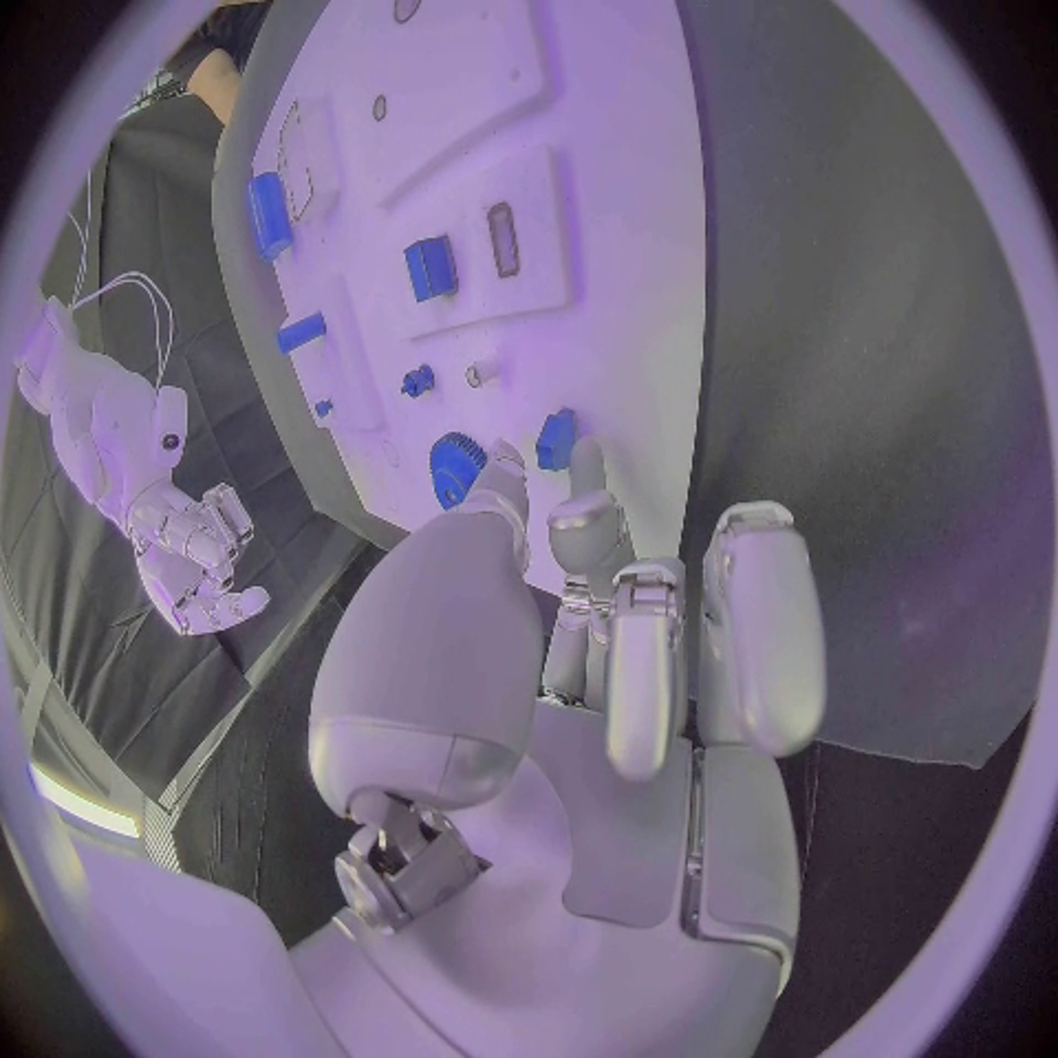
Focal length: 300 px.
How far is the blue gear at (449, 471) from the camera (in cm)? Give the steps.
True span ≈ 4.3 cm
Endpoints: (436, 493), (469, 438)
Span in pixels = √((469 − 436)² + (493 − 438)²) = 64 px
Distance from the camera = focal length × true span / span in pixels = 300 × 4.3 / 64 = 20.2 cm
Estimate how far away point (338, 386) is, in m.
0.226
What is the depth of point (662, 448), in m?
0.124
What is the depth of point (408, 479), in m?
0.267
